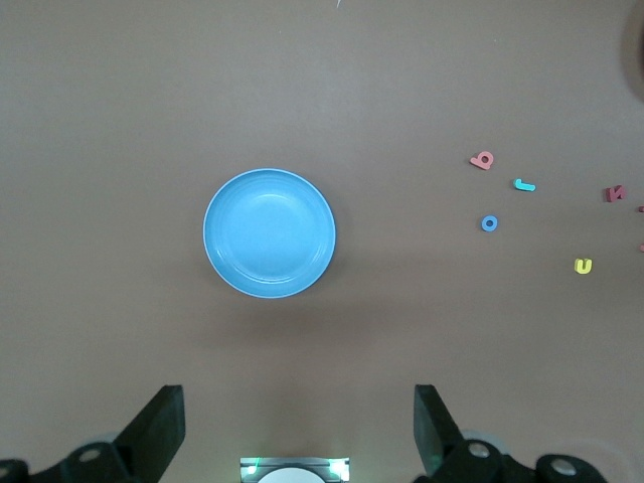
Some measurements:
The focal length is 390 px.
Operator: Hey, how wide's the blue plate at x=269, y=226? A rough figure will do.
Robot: Something like 0.20 m.
